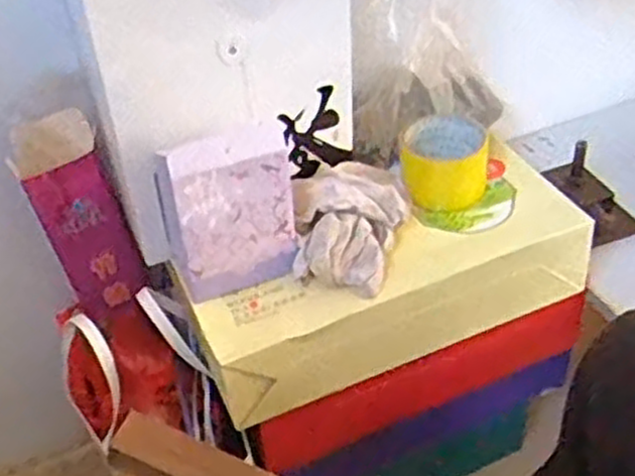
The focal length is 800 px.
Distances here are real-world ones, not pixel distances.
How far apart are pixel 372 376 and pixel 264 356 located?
0.115 m

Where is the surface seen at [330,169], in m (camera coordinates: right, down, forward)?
(0.012, -0.064, 0.757)

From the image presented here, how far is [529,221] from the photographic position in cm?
76.7

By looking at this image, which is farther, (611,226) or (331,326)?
(611,226)

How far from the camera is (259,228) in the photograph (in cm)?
69.9

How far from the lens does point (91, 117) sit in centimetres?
74.2

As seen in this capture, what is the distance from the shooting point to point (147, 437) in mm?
487

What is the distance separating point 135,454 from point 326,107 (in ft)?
1.210

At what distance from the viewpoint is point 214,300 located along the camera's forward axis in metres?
0.716

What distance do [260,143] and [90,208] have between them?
19.8 centimetres

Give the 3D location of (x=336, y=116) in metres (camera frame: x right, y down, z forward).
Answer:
(0.017, -0.112, 0.737)

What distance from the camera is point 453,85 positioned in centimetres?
81.3

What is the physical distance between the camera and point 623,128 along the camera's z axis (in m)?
1.008

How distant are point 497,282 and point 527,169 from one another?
13.8 centimetres

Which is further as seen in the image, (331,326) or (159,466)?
(331,326)

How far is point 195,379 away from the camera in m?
0.803

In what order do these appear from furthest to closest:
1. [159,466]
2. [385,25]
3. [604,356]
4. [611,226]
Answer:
1. [611,226]
2. [385,25]
3. [604,356]
4. [159,466]

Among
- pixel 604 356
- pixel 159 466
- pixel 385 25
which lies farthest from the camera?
pixel 385 25

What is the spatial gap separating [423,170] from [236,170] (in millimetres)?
229

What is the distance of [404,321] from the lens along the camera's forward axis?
729mm

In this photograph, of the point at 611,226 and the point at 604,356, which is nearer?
the point at 604,356

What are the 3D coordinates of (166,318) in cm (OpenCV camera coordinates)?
(-13.7, 7.3, 74.0)

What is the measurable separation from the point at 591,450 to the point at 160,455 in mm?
391
